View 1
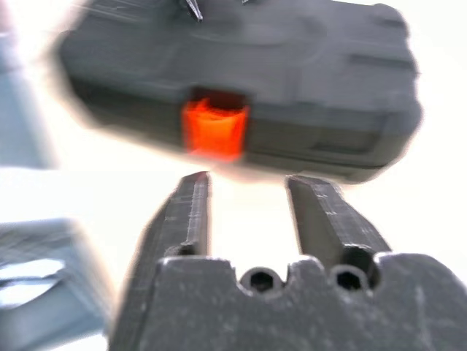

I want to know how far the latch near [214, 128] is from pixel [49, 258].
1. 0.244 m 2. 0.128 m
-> 2
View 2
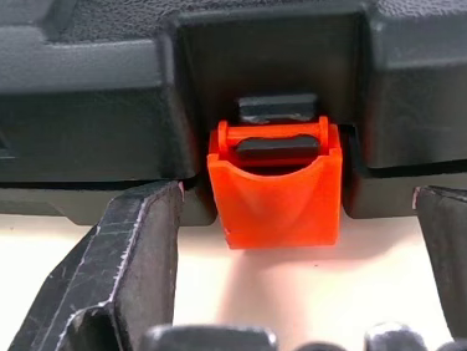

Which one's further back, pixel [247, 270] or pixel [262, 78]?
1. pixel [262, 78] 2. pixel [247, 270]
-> 2
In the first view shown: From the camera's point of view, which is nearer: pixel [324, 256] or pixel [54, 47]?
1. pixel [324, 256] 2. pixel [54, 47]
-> 1
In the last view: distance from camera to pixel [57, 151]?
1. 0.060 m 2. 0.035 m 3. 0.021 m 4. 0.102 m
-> 4
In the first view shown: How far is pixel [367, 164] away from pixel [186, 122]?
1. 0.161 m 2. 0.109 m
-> 2
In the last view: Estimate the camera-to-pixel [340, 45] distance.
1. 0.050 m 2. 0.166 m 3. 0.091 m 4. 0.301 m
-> 3
